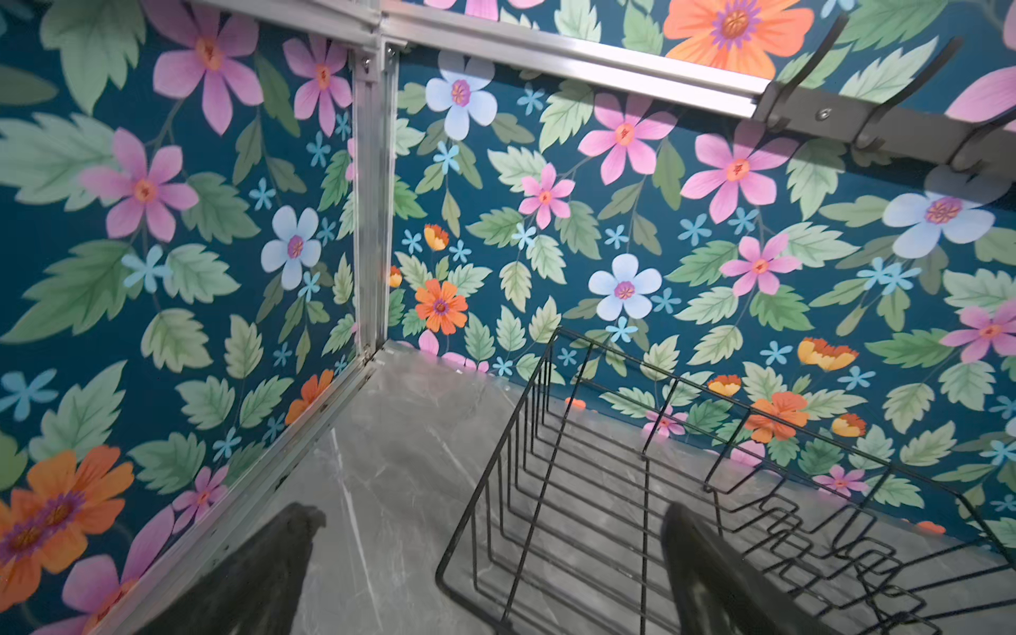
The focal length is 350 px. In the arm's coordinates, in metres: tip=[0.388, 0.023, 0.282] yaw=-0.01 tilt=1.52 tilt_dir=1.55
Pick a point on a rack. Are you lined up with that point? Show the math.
Rack: at (552, 563)
Going straight down, the gripper lands: below the picture
Gap right in the picture ≈ 0.121 m
Gap up in the picture ≈ 0.135 m
Picture right, in the arm's axes = (cos(yaw), sin(yaw)) = (cos(-0.01), sin(-0.01)) = (1.000, -0.010)
Picture up, in the arm's axes = (-sin(yaw), cos(yaw)) = (0.010, 1.000)
Move = gap right × picture right + gap up × picture up = 0.121 × (1.000, -0.010) + 0.135 × (0.010, 1.000) = (0.122, 0.134) m
Target = tip + move = (0.388, 0.023) + (0.122, 0.134) = (0.510, 0.157) m
Distance to move = √(0.122² + 0.134²) = 0.181 m
Lined up (within 0.02 m)? 0.181 ≥ 0.02, so no
